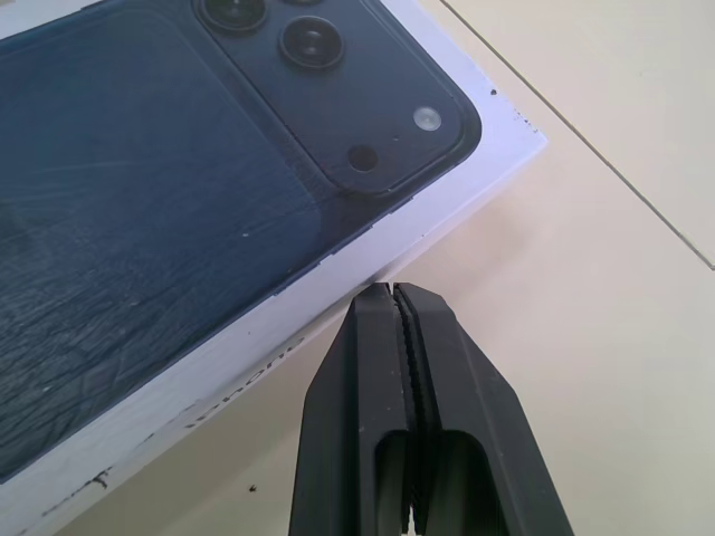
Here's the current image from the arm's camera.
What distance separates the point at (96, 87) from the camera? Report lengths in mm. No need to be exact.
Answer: 97 millimetres
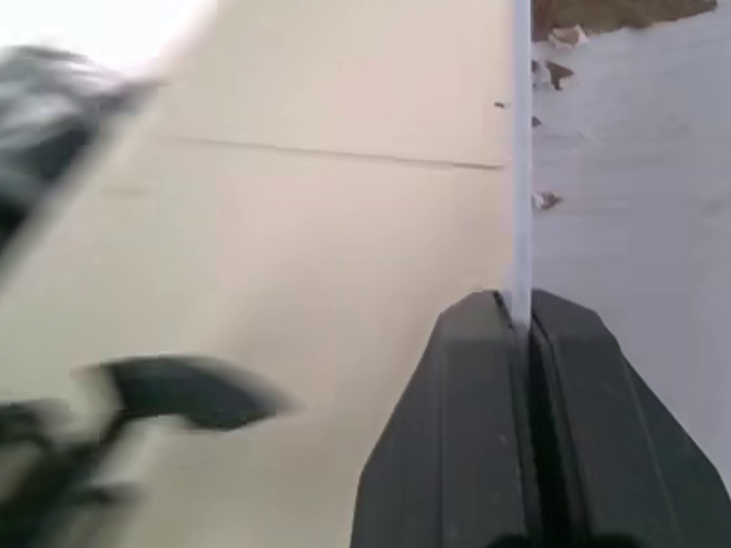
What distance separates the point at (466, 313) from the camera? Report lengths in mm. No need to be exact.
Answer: 86 millimetres
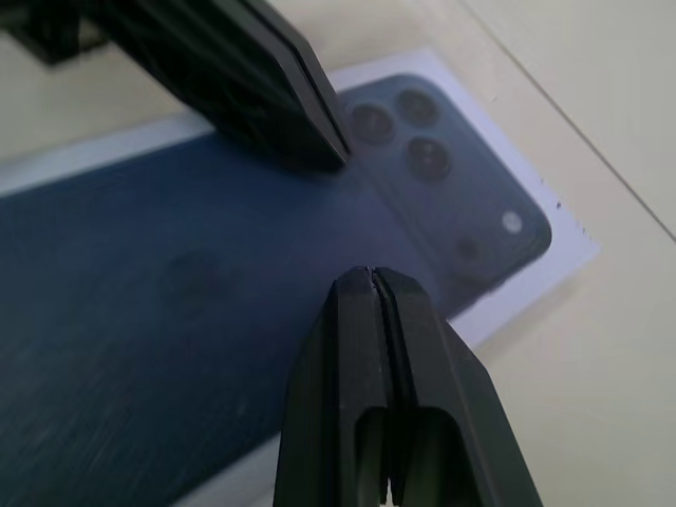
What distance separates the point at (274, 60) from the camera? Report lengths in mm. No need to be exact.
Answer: 100 millimetres
